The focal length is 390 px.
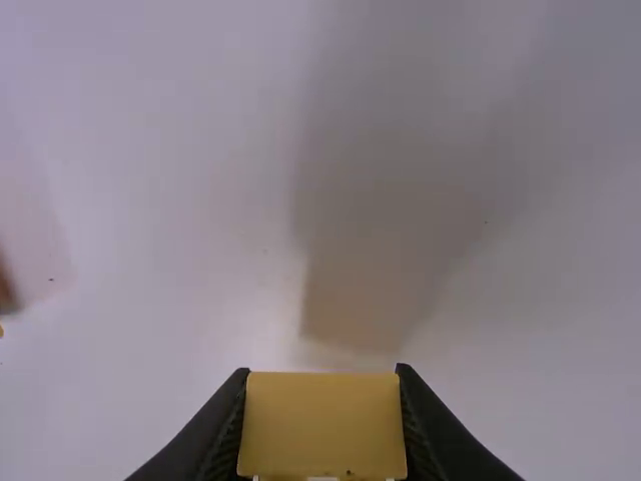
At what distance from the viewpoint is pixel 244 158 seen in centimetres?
9.0

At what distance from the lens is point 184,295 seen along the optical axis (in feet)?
0.391

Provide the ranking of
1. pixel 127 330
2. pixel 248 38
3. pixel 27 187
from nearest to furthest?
pixel 248 38
pixel 27 187
pixel 127 330

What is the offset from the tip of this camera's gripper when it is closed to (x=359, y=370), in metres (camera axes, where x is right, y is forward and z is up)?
(0.011, 0.032, -0.006)

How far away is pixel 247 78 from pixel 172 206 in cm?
4.0

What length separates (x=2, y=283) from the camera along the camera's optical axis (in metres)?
0.129

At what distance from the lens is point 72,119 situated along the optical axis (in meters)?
0.090

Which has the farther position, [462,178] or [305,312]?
[305,312]

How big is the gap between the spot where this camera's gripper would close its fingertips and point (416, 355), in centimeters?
3.7

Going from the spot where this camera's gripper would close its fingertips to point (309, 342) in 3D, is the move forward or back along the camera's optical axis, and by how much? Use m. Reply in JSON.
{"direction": "forward", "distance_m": 0.028}

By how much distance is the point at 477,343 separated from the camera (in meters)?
0.113

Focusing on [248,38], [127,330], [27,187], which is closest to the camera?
[248,38]

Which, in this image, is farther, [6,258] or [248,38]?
[6,258]

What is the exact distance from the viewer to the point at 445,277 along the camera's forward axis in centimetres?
10.1

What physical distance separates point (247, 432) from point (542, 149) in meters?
0.082

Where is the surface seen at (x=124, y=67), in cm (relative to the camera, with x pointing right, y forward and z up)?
(-4.1, 8.2, 3.7)

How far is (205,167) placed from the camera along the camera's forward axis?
93 millimetres

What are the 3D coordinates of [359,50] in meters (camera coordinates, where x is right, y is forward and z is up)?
(0.007, 0.073, 0.036)

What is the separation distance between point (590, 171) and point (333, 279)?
63mm

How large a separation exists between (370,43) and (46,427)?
22.3cm

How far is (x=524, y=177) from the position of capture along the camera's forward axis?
0.083 metres

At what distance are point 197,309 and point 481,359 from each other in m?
0.087

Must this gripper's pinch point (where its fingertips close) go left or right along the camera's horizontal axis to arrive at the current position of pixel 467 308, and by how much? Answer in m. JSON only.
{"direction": "right", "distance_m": 0.039}

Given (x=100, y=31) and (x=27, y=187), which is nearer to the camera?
(x=100, y=31)

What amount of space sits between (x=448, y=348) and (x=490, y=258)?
0.034 m

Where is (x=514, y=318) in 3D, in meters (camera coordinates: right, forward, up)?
(0.052, 0.105, -0.020)

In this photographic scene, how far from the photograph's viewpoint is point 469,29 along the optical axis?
6.9 cm
